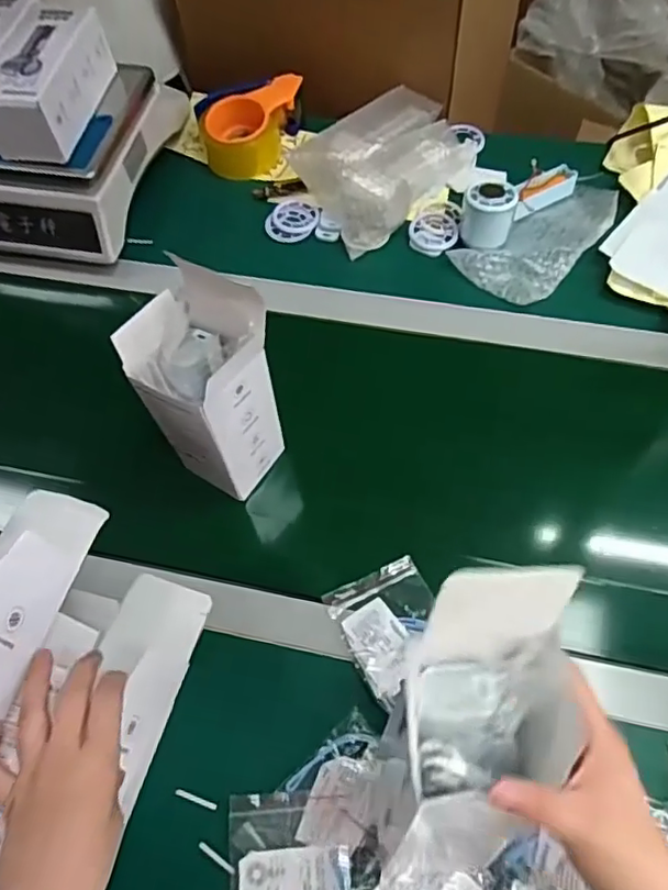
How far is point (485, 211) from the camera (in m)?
0.689
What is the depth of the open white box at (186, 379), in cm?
53.9
